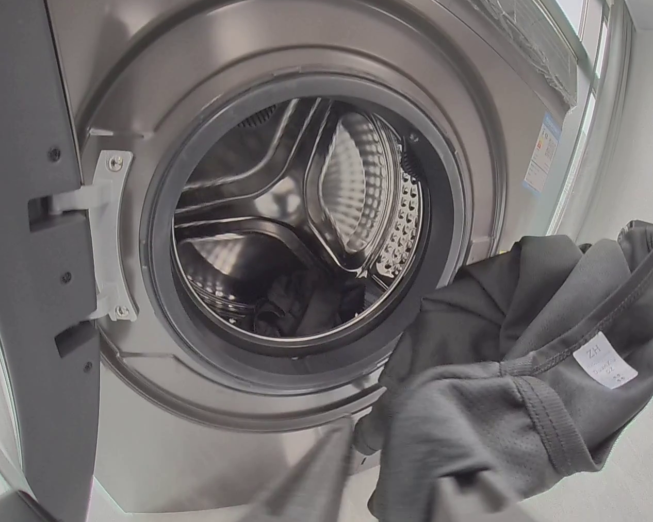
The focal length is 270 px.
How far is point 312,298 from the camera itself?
0.434 m

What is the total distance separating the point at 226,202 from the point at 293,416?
0.359 m

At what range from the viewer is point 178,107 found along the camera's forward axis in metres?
0.161

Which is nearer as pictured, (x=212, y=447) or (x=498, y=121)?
(x=498, y=121)

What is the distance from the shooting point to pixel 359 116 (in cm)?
49.3

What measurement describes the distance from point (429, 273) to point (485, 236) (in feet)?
0.292

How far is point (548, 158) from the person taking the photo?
0.289 metres

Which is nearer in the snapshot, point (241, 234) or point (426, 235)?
point (426, 235)

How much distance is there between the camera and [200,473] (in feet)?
0.945

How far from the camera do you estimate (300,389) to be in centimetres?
29.2

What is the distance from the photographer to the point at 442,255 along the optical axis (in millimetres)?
307

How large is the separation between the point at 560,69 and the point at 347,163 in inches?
15.62

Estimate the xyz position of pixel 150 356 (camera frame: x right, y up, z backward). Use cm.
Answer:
(-16.5, -8.4, -22.1)

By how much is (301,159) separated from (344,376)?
37.0cm

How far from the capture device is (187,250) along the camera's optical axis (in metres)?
0.479

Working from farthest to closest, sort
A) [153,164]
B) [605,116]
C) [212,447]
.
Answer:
[605,116] → [212,447] → [153,164]

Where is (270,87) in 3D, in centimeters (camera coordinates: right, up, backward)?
(-4.3, 12.0, -17.1)

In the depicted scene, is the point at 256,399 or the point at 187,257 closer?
the point at 256,399

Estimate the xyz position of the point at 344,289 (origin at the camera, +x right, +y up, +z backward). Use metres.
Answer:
(0.032, -0.053, -0.488)

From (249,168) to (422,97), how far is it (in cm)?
32.4

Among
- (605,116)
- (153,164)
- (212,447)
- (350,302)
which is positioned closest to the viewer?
(153,164)

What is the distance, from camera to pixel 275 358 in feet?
1.033

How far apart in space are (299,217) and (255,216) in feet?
0.272
